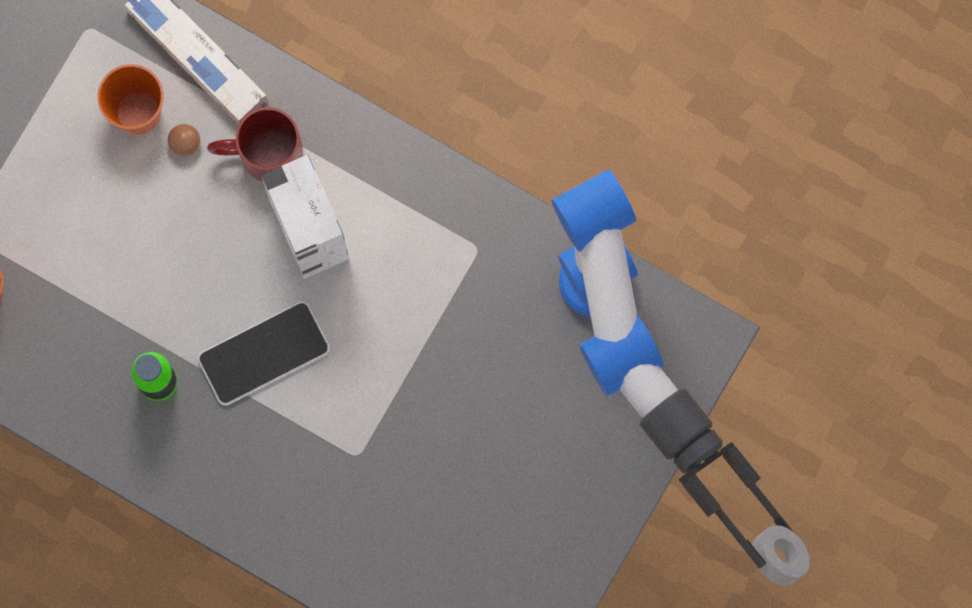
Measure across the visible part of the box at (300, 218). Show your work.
Actual size ~ 6.1 cm
Opposite edges: (282, 227), (330, 205)
Apparent size = sqrt((330 - 282)**2 + (227 - 205)**2) = 53 px
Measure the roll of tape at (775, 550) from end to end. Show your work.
Actual size ~ 6.5 cm
Opposite edges: (759, 534), (801, 576)
Apparent size = sqrt((801 - 759)**2 + (576 - 534)**2) = 59 px
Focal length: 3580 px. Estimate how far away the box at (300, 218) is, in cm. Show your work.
Depth = focal length * actual size / apparent size = 3580 * 6.1 / 53 = 412.0 cm
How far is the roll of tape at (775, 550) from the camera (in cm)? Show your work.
Depth = focal length * actual size / apparent size = 3580 * 6.5 / 59 = 394.4 cm
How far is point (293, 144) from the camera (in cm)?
431.6
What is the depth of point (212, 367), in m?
4.271
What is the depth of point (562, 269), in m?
4.264
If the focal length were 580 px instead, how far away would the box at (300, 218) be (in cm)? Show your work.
Depth = focal length * actual size / apparent size = 580 * 6.1 / 53 = 66.8 cm
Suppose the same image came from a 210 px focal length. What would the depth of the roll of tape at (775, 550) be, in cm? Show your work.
Depth = focal length * actual size / apparent size = 210 * 6.5 / 59 = 23.1 cm
